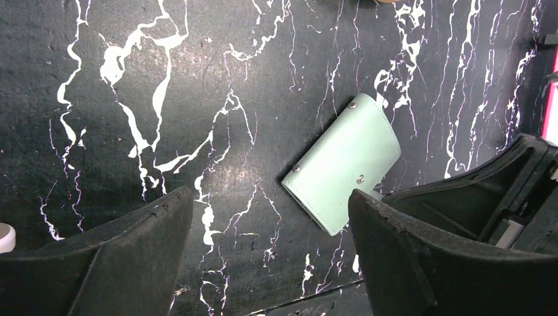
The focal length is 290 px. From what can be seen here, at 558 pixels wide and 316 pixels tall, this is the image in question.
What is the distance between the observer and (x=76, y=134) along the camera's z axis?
152 millimetres

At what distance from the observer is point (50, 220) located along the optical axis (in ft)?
0.505

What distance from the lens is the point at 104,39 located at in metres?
0.151

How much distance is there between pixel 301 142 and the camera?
9.03 inches

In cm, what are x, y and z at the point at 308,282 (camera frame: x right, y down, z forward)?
(3.3, 11.4, 26.5)

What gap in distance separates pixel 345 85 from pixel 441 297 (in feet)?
0.657

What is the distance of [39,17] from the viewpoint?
0.136 m

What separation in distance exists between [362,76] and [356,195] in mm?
149

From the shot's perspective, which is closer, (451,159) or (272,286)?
(272,286)

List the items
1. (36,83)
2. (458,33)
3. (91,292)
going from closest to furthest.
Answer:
1. (91,292)
2. (36,83)
3. (458,33)

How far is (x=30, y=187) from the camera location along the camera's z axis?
0.147m

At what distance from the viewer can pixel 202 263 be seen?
8.08 inches

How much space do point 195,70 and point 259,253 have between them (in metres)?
0.146

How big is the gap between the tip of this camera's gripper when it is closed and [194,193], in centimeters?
6.7

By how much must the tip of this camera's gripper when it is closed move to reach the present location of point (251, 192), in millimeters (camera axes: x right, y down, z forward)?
(-15, 6, 65)

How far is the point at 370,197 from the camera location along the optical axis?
0.125 m

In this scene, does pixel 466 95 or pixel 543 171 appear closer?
pixel 543 171

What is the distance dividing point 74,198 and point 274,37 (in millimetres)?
161

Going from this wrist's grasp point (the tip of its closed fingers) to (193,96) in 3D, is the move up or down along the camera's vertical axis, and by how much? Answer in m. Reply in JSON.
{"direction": "up", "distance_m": 0.058}

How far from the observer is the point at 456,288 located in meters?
0.062

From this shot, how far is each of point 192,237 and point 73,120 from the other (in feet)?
0.336

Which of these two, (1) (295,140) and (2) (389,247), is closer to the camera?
(2) (389,247)

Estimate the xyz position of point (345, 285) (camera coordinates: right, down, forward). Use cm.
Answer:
(7.5, 12.9, 29.4)

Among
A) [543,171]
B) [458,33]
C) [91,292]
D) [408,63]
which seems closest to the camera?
[91,292]

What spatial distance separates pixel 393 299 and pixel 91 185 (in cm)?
16.1

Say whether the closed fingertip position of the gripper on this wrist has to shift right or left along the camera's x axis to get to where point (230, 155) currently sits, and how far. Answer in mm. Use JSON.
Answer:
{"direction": "left", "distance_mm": 28}

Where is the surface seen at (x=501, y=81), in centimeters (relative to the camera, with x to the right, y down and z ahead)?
(30.5, -10.7, 37.7)
